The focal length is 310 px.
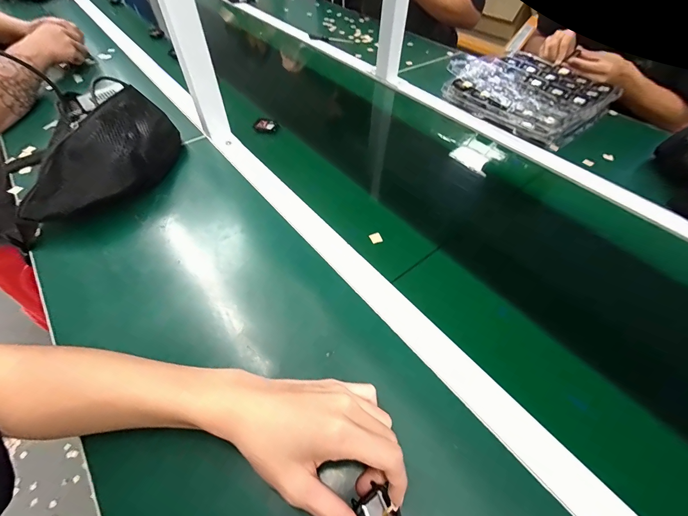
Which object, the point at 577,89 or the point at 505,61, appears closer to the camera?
the point at 577,89

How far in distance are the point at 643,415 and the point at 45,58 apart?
1184 millimetres

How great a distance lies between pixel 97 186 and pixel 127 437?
33.4 cm

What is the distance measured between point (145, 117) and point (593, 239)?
0.760m

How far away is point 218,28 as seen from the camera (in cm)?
171.3

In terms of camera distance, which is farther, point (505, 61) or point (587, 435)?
point (505, 61)

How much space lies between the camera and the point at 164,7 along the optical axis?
41.7 centimetres

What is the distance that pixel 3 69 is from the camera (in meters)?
0.587

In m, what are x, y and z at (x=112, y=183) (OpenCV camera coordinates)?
(-0.322, -0.104, 0.428)

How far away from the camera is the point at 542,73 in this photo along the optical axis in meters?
0.696

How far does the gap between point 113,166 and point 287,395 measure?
41.1 cm

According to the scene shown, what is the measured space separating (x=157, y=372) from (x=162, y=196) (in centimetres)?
30.3

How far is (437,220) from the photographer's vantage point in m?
0.910

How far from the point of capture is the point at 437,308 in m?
0.621

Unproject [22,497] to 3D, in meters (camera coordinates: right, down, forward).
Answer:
(-0.860, 0.641, 0.822)

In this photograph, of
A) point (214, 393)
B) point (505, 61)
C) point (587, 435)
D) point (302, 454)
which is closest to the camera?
point (302, 454)

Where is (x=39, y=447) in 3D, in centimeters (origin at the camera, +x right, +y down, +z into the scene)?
(-90.5, 56.4, 91.3)

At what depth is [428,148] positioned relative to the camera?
2.920 feet

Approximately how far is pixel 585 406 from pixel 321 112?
4.832 ft

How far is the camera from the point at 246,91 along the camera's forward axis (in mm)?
1949

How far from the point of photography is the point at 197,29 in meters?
0.446

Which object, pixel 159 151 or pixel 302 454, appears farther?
pixel 159 151

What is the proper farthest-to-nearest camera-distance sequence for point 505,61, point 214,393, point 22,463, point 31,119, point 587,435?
point 22,463 > point 505,61 > point 31,119 > point 587,435 > point 214,393
